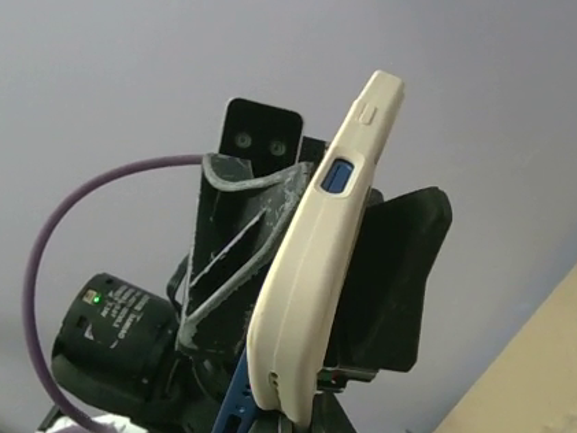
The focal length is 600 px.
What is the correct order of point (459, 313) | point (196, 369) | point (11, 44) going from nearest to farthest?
point (196, 369)
point (11, 44)
point (459, 313)

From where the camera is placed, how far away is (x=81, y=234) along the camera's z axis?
71.9 cm

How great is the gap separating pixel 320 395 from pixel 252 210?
0.10m

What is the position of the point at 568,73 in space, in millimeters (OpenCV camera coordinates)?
(332, -169, 702)

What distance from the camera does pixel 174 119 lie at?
69.5cm

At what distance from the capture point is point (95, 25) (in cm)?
67.1

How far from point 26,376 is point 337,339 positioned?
2.163 ft

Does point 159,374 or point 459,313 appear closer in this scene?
point 159,374

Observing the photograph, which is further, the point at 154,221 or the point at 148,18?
the point at 154,221

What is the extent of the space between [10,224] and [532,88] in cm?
63.7

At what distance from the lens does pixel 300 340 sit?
0.11 metres

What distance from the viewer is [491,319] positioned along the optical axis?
0.76 metres

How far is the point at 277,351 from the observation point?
0.12 m

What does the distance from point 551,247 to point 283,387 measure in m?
0.72

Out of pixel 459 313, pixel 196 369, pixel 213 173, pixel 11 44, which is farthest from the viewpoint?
pixel 459 313

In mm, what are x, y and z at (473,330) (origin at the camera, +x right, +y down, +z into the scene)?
(244, 151, 765)

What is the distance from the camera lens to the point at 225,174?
0.820 feet

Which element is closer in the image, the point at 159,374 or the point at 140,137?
the point at 159,374

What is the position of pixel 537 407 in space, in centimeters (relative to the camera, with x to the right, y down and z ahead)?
(27.3, 20.9, 62.5)

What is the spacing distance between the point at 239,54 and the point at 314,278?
599 millimetres

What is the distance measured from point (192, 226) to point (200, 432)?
0.43m

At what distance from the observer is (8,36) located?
2.198 ft

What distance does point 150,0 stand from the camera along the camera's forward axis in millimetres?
668
